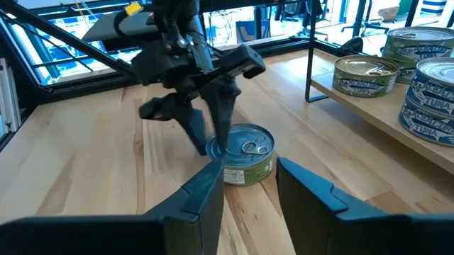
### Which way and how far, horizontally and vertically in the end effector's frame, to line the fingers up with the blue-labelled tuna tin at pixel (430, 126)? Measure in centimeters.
right: 19.2 centimeters, down: 2.5 centimeters

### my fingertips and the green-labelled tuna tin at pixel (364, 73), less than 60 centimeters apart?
yes

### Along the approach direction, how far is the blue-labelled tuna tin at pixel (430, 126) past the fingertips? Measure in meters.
0.124 meters

